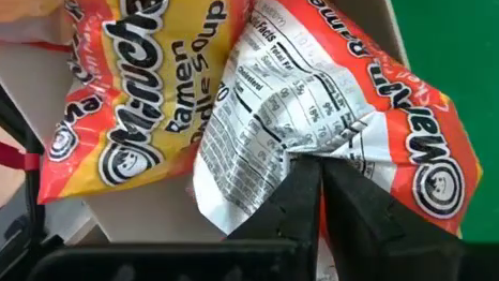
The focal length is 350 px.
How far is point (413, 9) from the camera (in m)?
0.17
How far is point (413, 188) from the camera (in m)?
0.09
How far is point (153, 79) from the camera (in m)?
0.10
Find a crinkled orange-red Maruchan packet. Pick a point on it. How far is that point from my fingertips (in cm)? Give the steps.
Where the fingertips would meet: pixel (322, 170), depth ≈ 11.0 cm
Crinkled orange-red Maruchan packet: pixel (321, 97), depth ≈ 9.6 cm
Ahead = object depth - fingertip depth = 9.6 - 11.0 = -1.4 cm
Right of the fingertips ≈ -0.1 cm
Down from the fingertips ≈ -2.3 cm
Total distance = √(ahead² + right² + down²) = √((-1.4)² + (-0.1)² + (-2.3)²) = 2.7 cm
